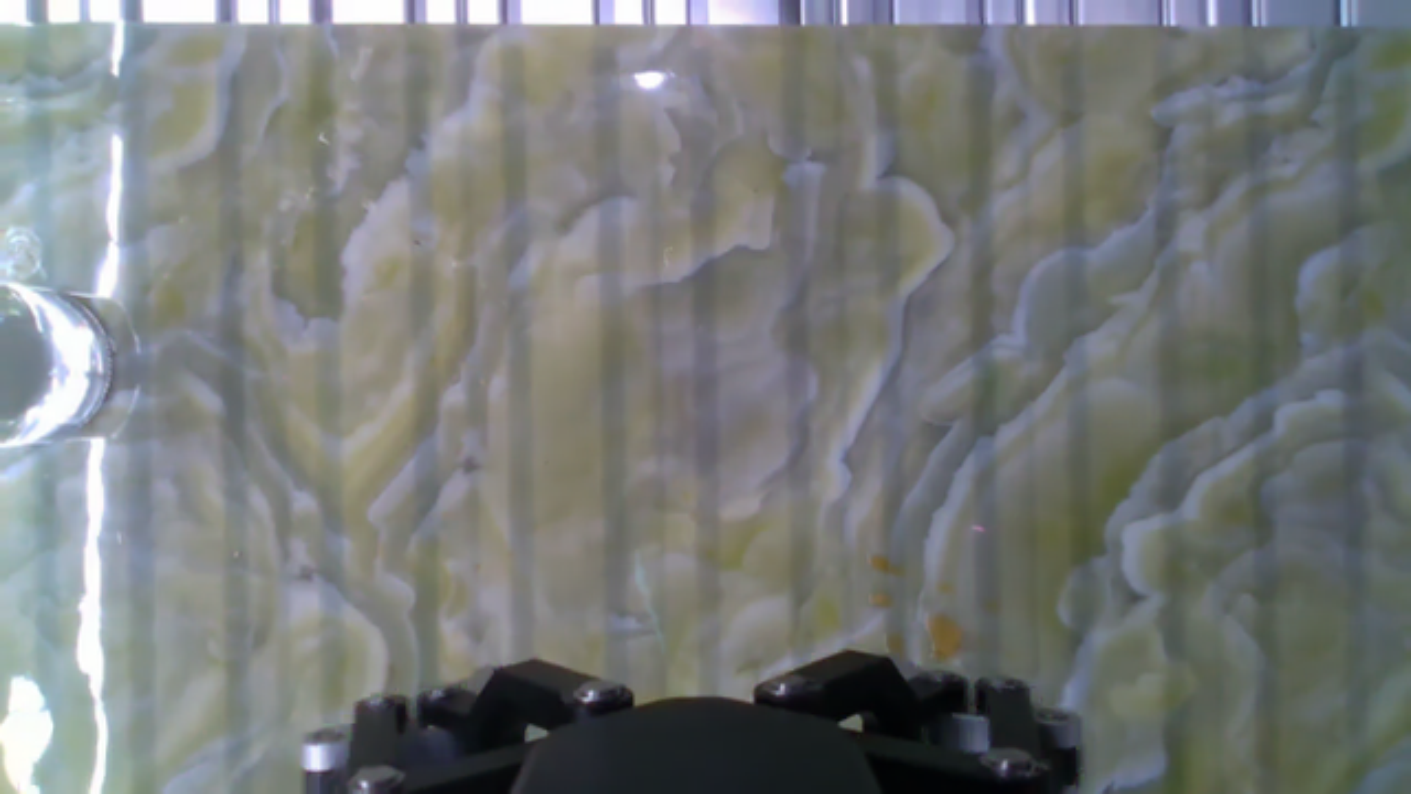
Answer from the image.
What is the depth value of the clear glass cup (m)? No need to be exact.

Approximately 0.38 m.

